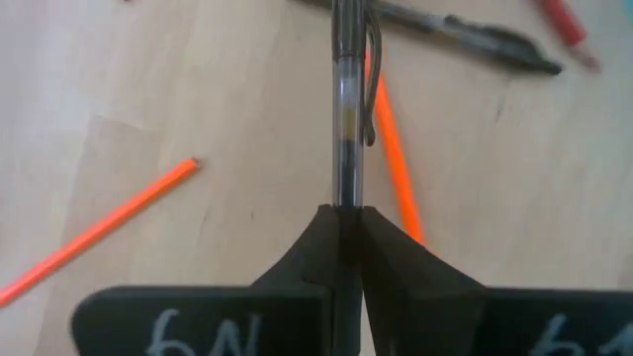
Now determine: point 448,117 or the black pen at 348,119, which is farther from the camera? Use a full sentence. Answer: Comparing how far point 448,117 and the black pen at 348,119 are from the camera, the farther is point 448,117.
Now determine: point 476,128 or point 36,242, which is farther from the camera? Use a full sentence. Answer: Comparing how far point 476,128 and point 36,242 are from the camera, the farther is point 36,242.
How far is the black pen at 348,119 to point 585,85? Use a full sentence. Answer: The segment joining the black pen at 348,119 and point 585,85 has a length of 4.9 inches.
